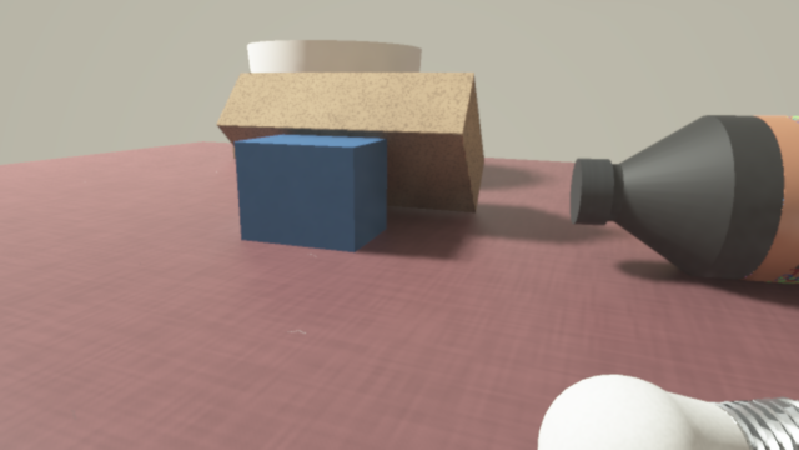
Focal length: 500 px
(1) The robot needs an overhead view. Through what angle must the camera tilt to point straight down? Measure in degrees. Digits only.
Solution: 75
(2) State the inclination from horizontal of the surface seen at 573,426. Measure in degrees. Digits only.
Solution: 51
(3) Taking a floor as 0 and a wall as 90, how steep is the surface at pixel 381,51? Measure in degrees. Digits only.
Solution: 86
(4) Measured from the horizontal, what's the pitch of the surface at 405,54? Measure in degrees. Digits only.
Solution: 86
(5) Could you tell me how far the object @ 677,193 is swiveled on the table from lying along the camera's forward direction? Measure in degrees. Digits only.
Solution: 80
